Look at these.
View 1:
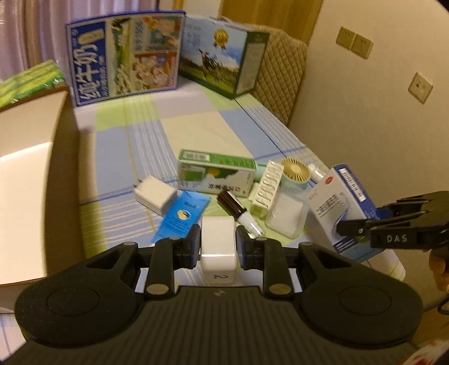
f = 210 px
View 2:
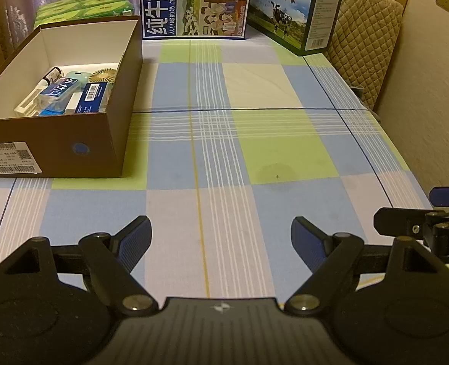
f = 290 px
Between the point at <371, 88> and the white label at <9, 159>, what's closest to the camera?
the white label at <9, 159>

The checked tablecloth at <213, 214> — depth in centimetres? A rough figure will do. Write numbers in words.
thirty-six centimetres

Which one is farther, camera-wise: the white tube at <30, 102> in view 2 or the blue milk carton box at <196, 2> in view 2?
the blue milk carton box

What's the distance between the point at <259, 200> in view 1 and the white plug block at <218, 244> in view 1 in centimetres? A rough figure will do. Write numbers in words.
seventeen centimetres

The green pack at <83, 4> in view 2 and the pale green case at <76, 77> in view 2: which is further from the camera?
the green pack

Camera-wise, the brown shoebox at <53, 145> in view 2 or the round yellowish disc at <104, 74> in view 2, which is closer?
the brown shoebox

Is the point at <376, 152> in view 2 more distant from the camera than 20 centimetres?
yes

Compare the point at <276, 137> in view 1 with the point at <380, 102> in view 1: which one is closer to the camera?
the point at <276, 137> in view 1

